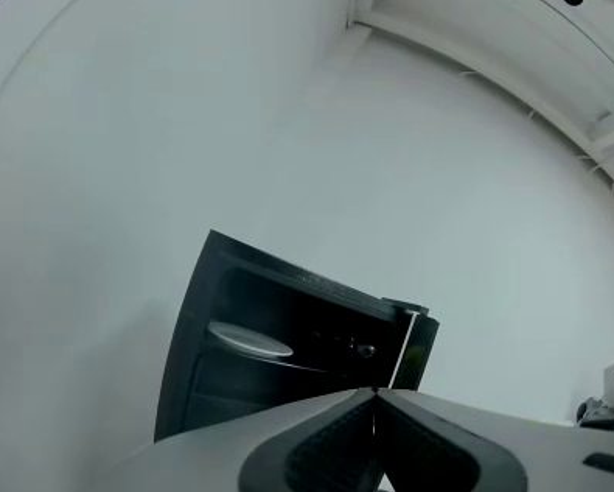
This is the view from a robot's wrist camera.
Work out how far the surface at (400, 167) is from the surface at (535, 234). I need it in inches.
36.8in.
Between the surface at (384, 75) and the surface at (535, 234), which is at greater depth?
The surface at (384, 75).
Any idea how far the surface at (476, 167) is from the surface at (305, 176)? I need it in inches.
37.6in.
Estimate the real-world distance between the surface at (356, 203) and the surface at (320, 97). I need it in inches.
25.6in.
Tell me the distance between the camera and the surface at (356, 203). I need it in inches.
42.6in.
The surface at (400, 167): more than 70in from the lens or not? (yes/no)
No.
